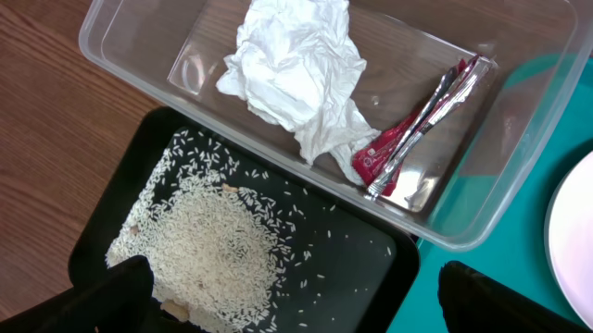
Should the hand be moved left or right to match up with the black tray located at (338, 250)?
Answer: right
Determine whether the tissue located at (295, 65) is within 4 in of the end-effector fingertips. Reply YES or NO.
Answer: NO
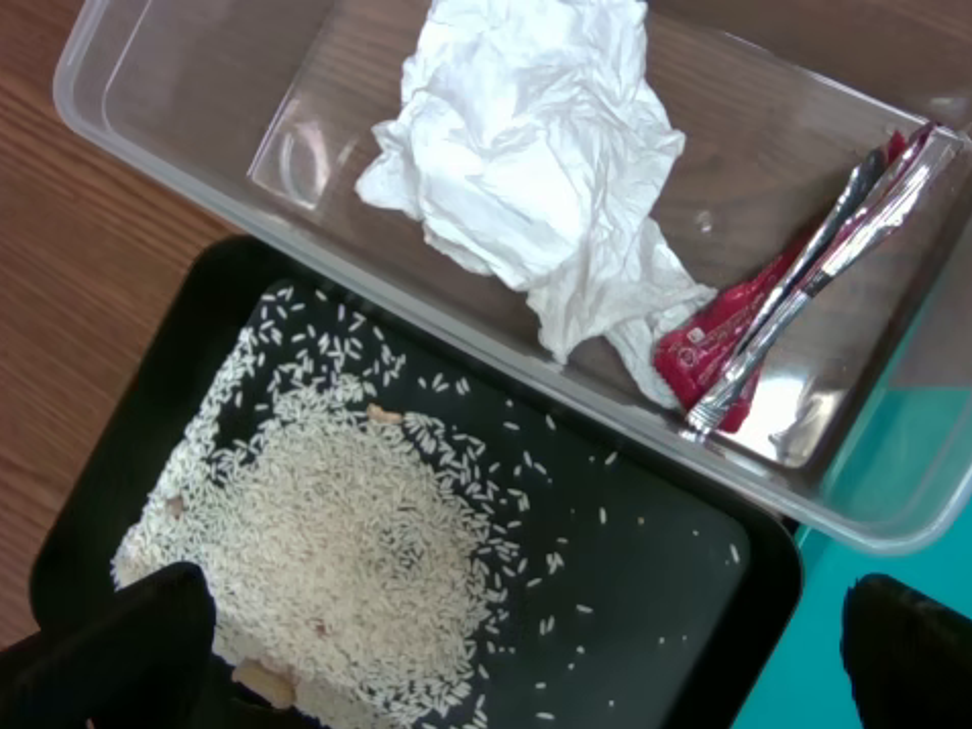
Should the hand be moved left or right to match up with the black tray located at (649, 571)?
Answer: right
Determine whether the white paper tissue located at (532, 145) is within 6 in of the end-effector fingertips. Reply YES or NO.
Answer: NO
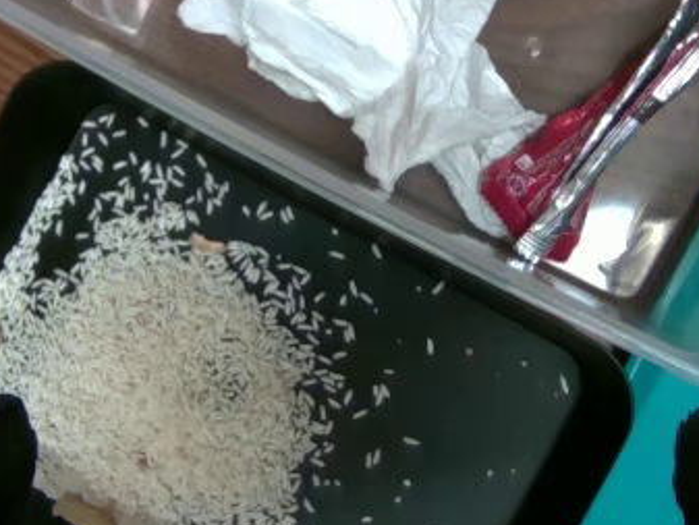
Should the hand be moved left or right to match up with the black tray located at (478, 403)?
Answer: right
